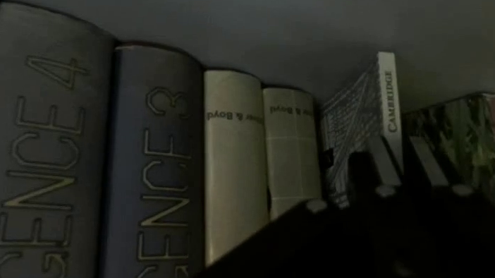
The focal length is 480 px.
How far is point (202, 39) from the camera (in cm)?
17.4
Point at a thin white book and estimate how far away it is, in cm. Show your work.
Location: (235, 118)
Opposite edges: (206, 167), (266, 166)
Size in the image = √((266 - 206)² + (167 - 166)²) = 60 px
Real size ≈ 2.5 cm
Depth = focal length · real size / size in the image = 480 · 2.5 / 60 = 20.0 cm
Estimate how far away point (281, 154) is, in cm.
20.1
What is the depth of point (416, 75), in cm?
19.9
